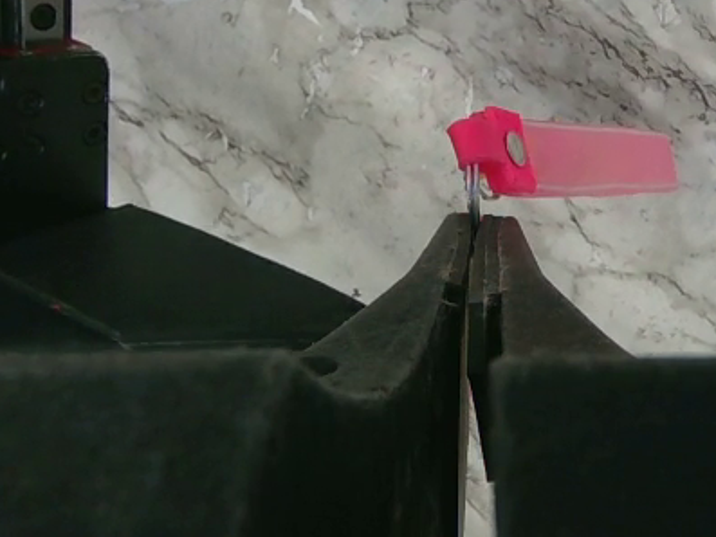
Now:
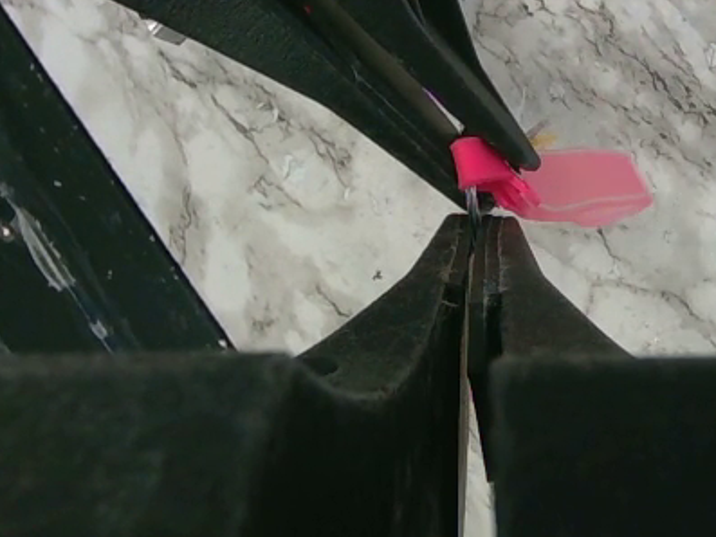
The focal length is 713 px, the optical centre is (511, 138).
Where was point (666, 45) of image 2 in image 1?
[612, 8]
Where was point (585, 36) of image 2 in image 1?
[524, 12]
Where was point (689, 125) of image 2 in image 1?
[650, 91]
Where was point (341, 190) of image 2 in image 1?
[304, 211]
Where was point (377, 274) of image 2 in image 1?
[356, 292]
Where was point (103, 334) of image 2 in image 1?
hidden
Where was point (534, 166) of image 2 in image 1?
moved
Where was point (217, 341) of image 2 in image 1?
hidden
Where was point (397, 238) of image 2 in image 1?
[368, 253]
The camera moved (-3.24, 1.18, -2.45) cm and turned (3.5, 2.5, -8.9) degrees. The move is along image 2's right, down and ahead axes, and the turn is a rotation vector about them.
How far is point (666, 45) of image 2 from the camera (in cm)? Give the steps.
In image 1: (612, 8)
Lens distortion: small
With the camera's turn undone = (612, 8) rotated by (-3.5, -2.5, 8.9) degrees = (595, 67)
Shift in x = 595 - 666 = -71 px
Pixels from centre = 595 - 511 = 84 px
Depth = (focal length * move right - pixels from centre * move ahead) / shift = (713 * (-3.24) - 84 * (-2.45)) / (-71) = (-2310.12 - (-205.8)) / (-71) = -2104.32 / (-71) = 29.6 cm
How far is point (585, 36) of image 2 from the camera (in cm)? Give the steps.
In image 1: (524, 12)
Lens distortion: small
With the camera's turn undone = (524, 12) rotated by (-3.5, -2.5, 8.9) degrees = (509, 57)
Shift in x = 509 - 585 = -76 px
Pixels from centre = 509 - 511 = -2 px
Depth = (focal length * move right - pixels from centre * move ahead) / shift = (713 * (-3.24) - (-2) * (-2.45)) / (-76) = (-2310.12 - 4.9) / (-76) = -2315.02 / (-76) = 30.5 cm
